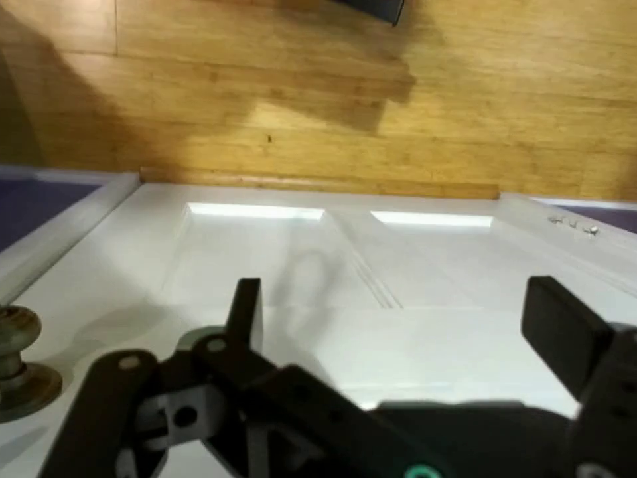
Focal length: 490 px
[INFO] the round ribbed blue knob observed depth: No round ribbed blue knob in this image
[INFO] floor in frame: Yes
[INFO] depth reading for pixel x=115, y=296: 51.0 cm
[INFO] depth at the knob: 31.5 cm
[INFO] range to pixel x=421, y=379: 39.9 cm
